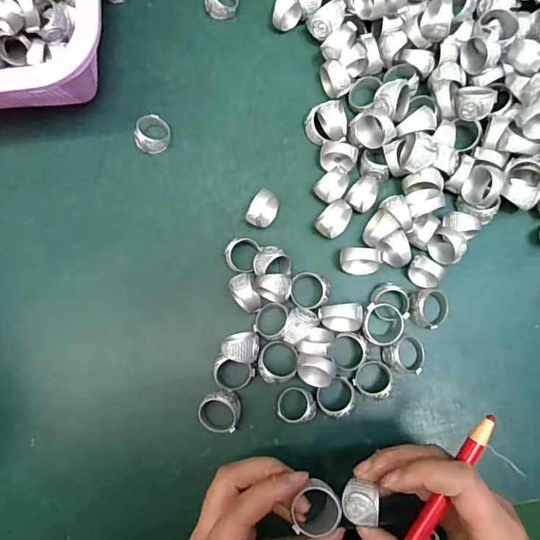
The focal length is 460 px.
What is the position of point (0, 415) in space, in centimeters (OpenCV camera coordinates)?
(-17.9, 9.7, 30.5)

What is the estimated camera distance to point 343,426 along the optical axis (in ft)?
0.978

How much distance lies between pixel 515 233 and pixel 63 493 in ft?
1.156

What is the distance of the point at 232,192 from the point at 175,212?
4.4 cm

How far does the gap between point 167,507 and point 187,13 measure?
1.171ft

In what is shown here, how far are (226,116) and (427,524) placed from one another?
0.944ft

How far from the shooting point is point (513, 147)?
0.959 feet

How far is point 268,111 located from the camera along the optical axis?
339mm

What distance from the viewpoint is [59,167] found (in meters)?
0.338

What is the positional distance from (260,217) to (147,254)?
0.083m

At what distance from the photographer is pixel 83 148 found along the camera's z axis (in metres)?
0.341

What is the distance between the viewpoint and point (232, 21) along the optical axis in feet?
1.152

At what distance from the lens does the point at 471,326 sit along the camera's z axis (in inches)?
12.19

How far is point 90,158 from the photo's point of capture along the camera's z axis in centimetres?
33.9

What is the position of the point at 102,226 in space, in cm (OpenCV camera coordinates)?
(-12.0, -3.1, 32.8)

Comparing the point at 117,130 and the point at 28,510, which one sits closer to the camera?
the point at 28,510

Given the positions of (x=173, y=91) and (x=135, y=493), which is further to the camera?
(x=173, y=91)

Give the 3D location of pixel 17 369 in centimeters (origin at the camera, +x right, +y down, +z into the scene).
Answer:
(-17.1, 6.8, 31.1)

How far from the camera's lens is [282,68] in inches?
13.59

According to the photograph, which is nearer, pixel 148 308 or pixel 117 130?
pixel 148 308

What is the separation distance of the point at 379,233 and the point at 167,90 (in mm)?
192
